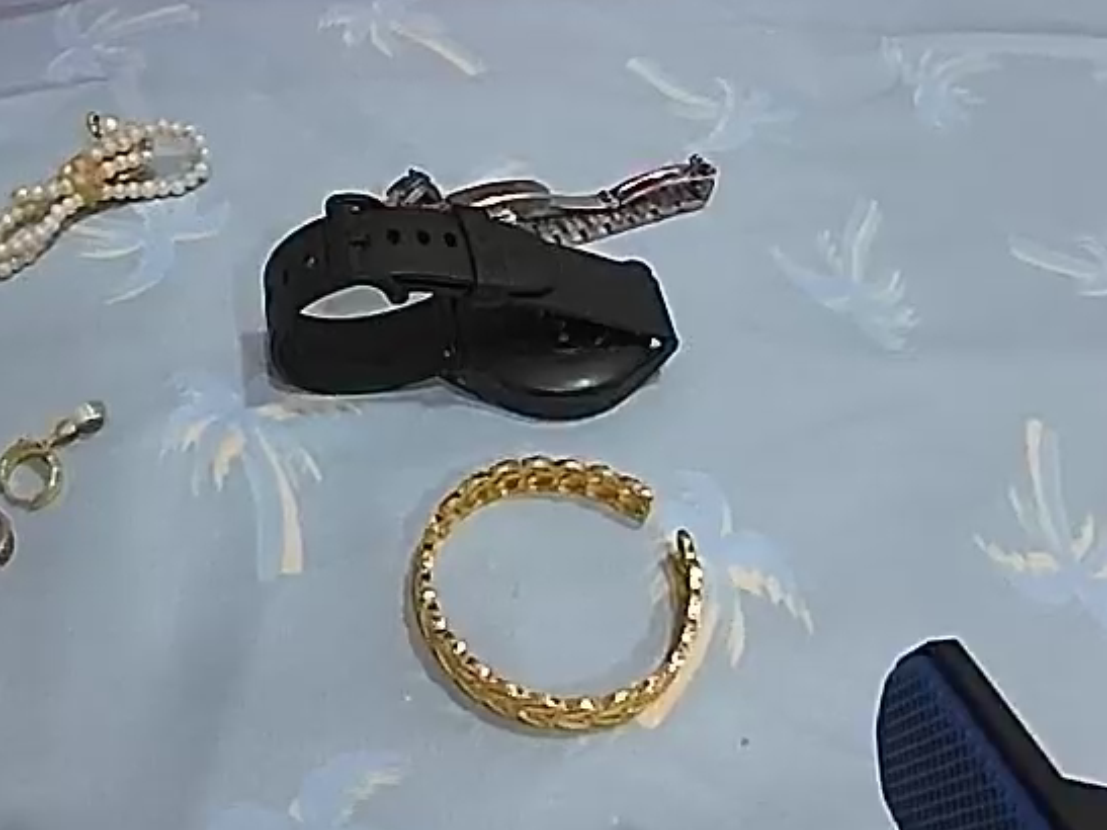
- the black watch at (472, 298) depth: 26.0 cm.
